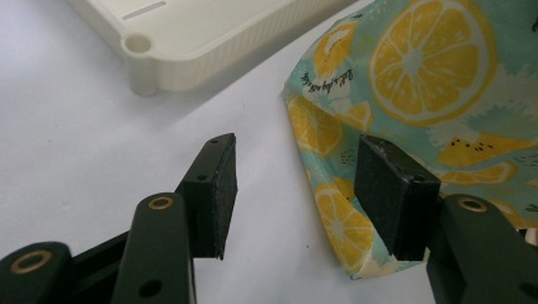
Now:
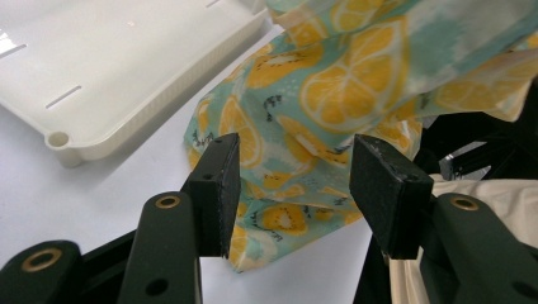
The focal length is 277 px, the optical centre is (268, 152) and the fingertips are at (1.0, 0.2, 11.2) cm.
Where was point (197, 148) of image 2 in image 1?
[308, 95]
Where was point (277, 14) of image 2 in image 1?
out of view
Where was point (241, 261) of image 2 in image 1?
[365, 263]
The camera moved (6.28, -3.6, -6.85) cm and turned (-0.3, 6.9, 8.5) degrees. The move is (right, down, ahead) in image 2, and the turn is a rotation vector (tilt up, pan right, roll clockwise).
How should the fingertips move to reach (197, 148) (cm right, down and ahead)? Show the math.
In image 1: (308, 95)
Lens distortion: small
Without the rotation = (308, 95) rotated by (0.3, -6.9, -8.5) degrees = (266, 91)
Parallax in x = 266 - 197 = 69 px
Pixels from centre = 266 - 268 = -2 px
Depth = (focal length * move right - pixels from centre * move ahead) / parallax = (277 * 6.28 - (-2) * (-6.85)) / 69 = (1739.56 - 13.7) / 69 = 1725.86 / 69 = 25.0 cm
Right of the camera = (x - centre x) * depth / focal length = (197 - 268) * 25.0 / 277 = -6.4 cm
Down from the camera = (y - centre y) * depth / focal length = (148 - 152) * 25.0 / 277 = -0.4 cm
Offset = (right, down, depth) - fingertips = (-6.4, -0.4, 25.0) - (1.0, 0.2, 11.2) = (-7.4, -0.6, 13.8) cm
Would closing now pinch that exact spot? no
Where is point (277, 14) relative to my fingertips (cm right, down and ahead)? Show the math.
In image 1: out of view, so can't triangulate
Depth ~ 13.8 cm
Right of the camera = (x - centre x) * depth / focal length = (277 - 268) * 13.8 / 277 = 0.4 cm
Down from the camera = (y - centre y) * depth / focal length = (14 - 152) * 13.8 / 277 = -6.9 cm
Offset = (right, down, depth) - fingertips = (0.4, -6.9, 13.8) - (1.0, 0.2, 11.2) = (-0.6, -7.1, 2.6) cm
Would closing now pinch that exact spot? no
